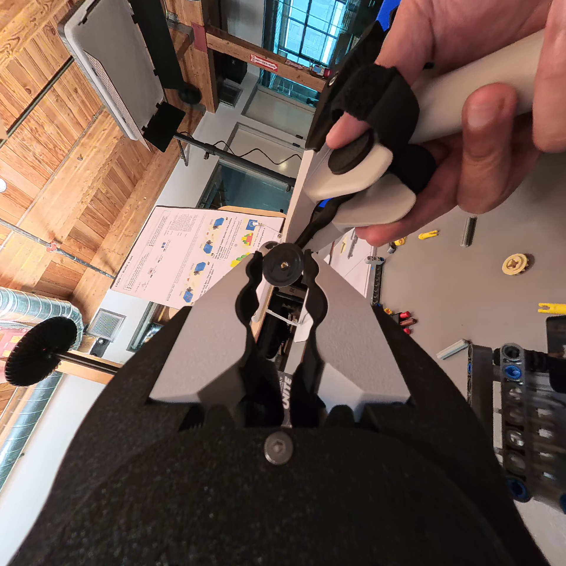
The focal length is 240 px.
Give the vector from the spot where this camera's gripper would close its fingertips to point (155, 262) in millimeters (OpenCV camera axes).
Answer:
(-345, -40, 492)

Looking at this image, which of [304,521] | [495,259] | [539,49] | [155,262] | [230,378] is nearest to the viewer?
[304,521]

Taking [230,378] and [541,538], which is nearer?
[230,378]

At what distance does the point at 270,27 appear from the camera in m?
4.650

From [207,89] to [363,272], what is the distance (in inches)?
221.54

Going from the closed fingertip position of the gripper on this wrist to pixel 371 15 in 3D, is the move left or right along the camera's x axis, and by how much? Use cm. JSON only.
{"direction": "right", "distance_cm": 162.4}

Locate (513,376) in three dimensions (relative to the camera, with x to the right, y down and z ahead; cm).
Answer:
(9.3, 3.8, 9.6)

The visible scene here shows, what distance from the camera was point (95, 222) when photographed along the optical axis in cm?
349.9

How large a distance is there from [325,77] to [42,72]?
11.481 ft

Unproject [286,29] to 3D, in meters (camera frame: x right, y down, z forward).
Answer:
(0.071, -5.304, 4.959)

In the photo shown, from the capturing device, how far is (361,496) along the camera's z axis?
0.142 ft

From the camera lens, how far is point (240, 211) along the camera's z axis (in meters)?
0.627

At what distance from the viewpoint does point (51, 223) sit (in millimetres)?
2559

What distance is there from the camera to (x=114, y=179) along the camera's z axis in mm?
3580

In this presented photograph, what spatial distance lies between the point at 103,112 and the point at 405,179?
422.3cm

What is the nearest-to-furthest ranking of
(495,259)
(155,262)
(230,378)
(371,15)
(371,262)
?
(230,378) → (495,259) → (371,262) → (155,262) → (371,15)

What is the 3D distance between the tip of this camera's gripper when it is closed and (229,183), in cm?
511.6

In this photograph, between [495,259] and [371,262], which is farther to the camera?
[371,262]

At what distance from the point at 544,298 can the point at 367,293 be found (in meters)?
0.189

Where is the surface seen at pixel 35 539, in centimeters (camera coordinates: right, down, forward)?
(-4.3, 4.5, 4.1)

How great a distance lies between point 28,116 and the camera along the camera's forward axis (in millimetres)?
2265

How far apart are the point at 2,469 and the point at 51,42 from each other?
4131 millimetres

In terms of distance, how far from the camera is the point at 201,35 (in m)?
3.544

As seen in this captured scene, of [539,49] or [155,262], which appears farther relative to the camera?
[155,262]

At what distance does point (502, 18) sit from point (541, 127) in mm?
51

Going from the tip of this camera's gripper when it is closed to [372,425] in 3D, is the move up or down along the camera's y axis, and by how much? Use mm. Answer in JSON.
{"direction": "down", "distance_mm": 50}

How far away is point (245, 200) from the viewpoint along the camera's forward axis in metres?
4.774
